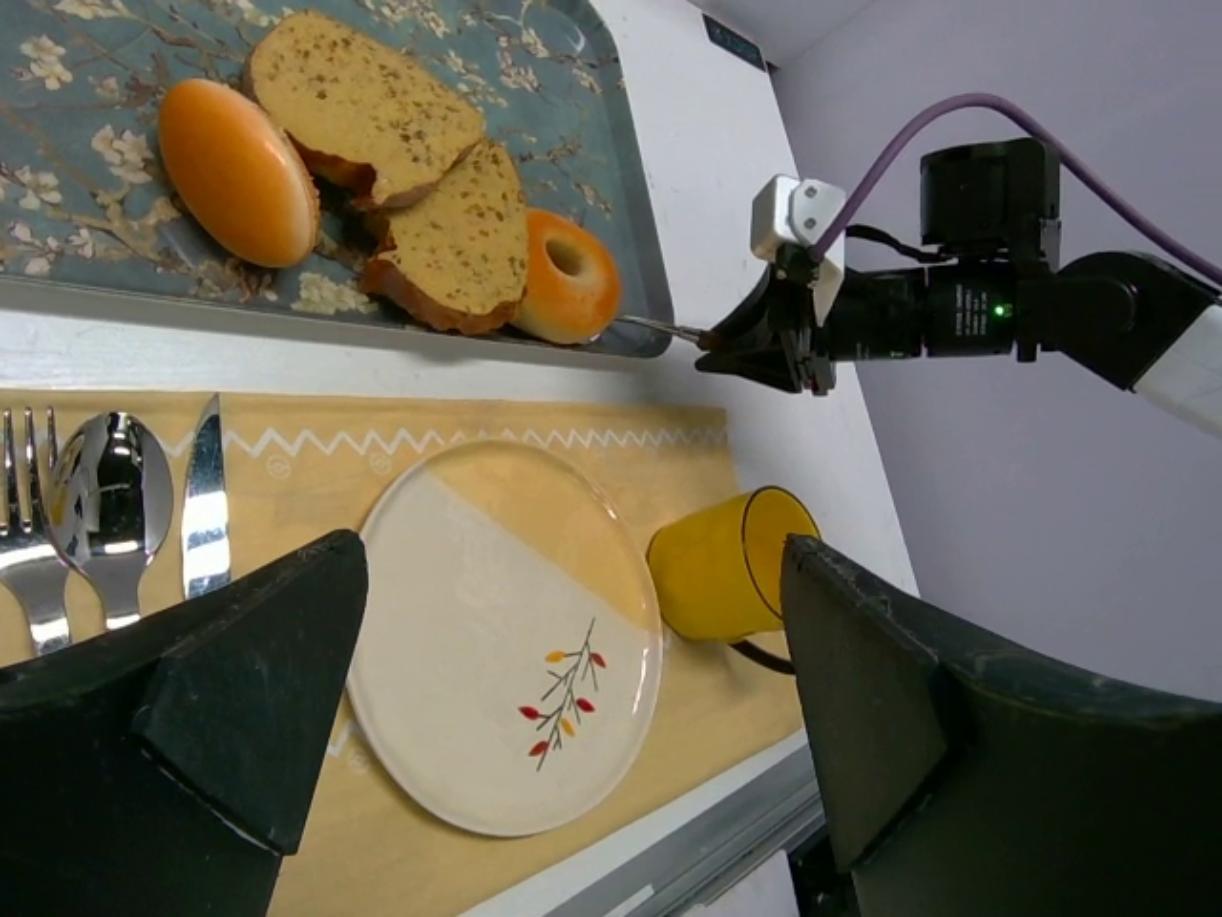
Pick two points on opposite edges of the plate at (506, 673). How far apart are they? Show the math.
Physical size ~ 20.6 cm
Opposite edges: (488, 834), (527, 448)
Size in the image = sqrt((527 - 488)**2 + (834 - 448)**2) = 388 px
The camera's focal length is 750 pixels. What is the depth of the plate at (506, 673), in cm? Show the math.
Depth = focal length * physical size / size in the image = 750 * 20.6 / 388 = 39.8 cm
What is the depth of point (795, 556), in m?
0.14
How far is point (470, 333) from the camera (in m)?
0.42
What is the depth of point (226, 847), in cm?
9.5
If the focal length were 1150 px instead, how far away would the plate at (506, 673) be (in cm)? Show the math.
Depth = focal length * physical size / size in the image = 1150 * 20.6 / 388 = 61.1 cm
